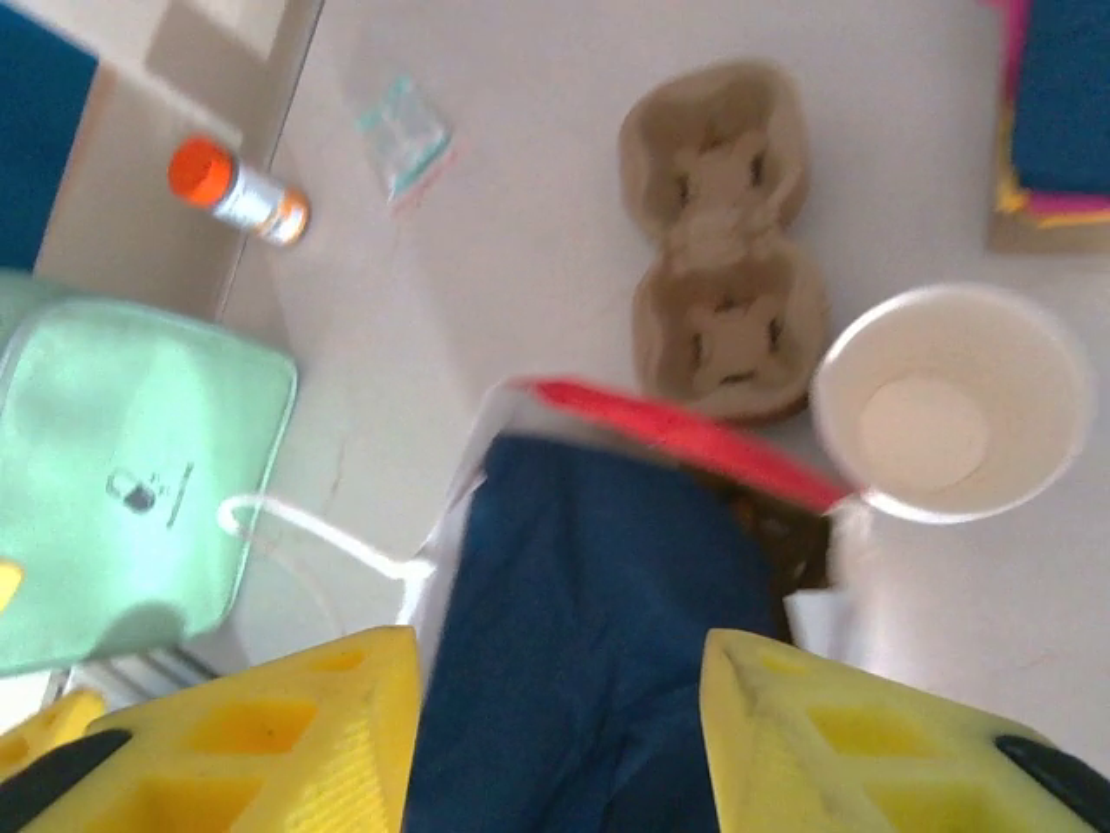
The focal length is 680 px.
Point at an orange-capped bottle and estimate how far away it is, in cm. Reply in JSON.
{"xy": [245, 193], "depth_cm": 55.8}
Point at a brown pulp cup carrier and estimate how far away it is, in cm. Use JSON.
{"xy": [720, 243], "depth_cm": 38.8}
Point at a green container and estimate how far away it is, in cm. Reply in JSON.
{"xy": [122, 488], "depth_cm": 47.3}
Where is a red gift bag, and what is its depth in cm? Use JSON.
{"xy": [694, 443], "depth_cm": 19.2}
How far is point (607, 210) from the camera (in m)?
0.497
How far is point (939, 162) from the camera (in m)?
0.409
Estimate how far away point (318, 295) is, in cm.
60.5
